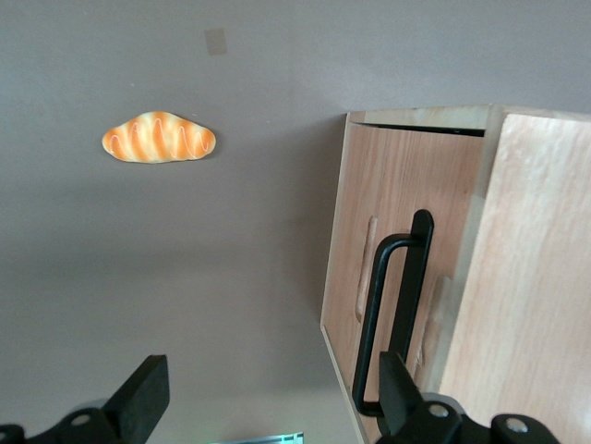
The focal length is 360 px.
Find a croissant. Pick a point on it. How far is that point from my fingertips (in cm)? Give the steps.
Where the fingertips would meet: at (271, 342), depth: about 16.3 cm
Croissant: at (154, 138), depth: about 43.7 cm
Ahead = object depth - fingertip depth = 43.7 - 16.3 = 27.4 cm
Right of the fingertips: about -16.4 cm
Down from the fingertips: about -16.1 cm
Total distance = sqrt(ahead^2 + right^2 + down^2) = sqrt(27.4^2 + (-16.4)^2 + (-16.1)^2) = 35.8 cm
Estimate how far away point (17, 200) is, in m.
0.47
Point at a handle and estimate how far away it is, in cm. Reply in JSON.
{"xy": [417, 240], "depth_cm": 27.3}
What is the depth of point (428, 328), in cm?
25.8
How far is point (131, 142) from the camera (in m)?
0.44
